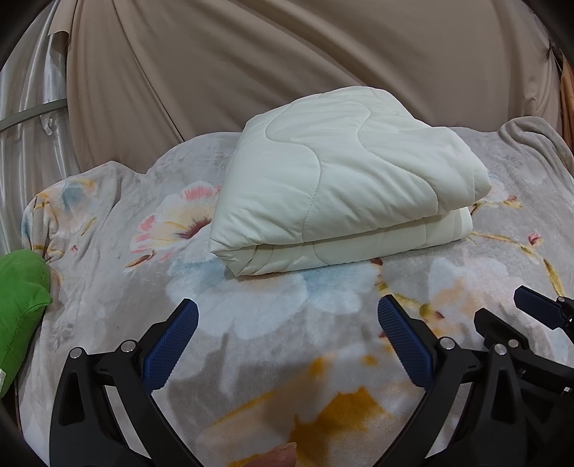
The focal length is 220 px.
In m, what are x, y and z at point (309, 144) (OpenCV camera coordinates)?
(0.017, -0.068, 0.156)

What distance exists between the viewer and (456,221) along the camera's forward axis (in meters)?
0.167

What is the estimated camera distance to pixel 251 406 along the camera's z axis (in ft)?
0.353

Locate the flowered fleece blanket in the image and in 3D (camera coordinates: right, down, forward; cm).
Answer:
(251,323), at (-2.7, 7.0, 16.1)

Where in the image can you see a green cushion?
(22, 305)

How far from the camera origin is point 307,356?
13.2 centimetres

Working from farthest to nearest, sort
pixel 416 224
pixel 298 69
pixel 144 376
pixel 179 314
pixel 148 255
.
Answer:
pixel 298 69
pixel 148 255
pixel 416 224
pixel 179 314
pixel 144 376

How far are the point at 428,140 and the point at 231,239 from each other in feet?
0.560

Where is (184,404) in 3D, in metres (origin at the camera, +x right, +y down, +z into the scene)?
(-0.072, 0.120, 0.109)

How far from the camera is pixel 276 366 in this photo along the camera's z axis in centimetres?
13.0

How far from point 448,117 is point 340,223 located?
0.526 m

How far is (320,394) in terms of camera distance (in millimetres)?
108

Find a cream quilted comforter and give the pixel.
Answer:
(344,183)

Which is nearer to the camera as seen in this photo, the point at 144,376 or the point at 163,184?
the point at 144,376

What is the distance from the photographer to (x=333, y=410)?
9.8cm

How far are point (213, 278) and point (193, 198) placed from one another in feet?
0.650

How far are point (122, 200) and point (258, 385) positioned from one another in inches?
18.19

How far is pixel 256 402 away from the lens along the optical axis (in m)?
0.110

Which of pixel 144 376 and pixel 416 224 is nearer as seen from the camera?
pixel 144 376

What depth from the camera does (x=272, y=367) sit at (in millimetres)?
129
